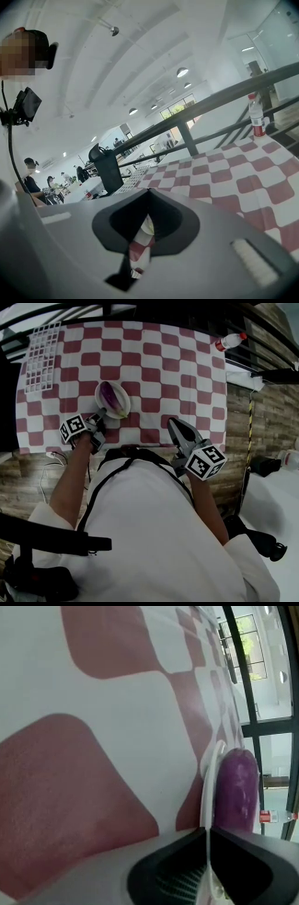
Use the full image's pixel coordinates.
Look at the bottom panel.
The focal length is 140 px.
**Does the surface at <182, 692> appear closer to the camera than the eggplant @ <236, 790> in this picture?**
no

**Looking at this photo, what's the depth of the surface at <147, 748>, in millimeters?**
82 millimeters

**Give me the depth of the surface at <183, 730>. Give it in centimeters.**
12 centimeters

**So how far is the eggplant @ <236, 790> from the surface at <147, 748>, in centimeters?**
9 centimeters

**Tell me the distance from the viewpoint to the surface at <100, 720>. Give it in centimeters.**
6 centimeters

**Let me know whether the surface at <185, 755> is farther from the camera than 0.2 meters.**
no

